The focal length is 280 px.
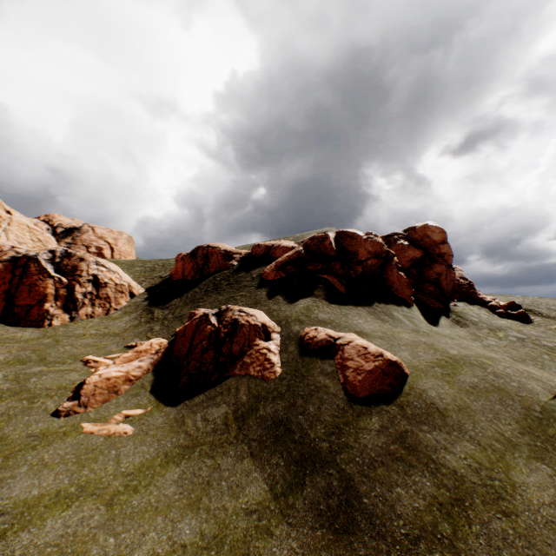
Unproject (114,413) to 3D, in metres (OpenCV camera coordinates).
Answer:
(-6.92, 5.71, 11.75)

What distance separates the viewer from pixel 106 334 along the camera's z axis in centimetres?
1911

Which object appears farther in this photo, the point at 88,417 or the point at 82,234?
the point at 82,234

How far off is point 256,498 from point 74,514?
5050 mm

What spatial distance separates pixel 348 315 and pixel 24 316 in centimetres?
2147

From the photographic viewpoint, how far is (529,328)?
22.9 metres

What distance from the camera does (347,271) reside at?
67.2 ft

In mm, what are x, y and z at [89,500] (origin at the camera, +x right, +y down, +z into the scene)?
(-5502, 6519, 8133)

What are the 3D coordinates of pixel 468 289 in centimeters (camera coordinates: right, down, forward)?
(1963, 121, 2862)

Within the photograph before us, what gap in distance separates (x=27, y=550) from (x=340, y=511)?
25.8 ft

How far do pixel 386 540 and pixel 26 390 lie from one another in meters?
15.2

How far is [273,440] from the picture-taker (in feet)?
31.9

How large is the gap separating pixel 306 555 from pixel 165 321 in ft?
54.3

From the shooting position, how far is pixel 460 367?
12805 mm

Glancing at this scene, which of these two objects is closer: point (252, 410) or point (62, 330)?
point (252, 410)

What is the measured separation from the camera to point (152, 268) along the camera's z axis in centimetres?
3628

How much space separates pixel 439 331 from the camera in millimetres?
18484

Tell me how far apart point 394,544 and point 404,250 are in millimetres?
24969

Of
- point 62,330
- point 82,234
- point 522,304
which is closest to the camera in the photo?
point 62,330

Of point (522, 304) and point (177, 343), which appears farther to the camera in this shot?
point (522, 304)

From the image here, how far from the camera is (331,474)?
8.29 meters

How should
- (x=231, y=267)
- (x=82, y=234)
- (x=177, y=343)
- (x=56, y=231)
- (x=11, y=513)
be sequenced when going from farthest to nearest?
1. (x=82, y=234)
2. (x=56, y=231)
3. (x=231, y=267)
4. (x=177, y=343)
5. (x=11, y=513)

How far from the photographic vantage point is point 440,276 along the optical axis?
2700cm
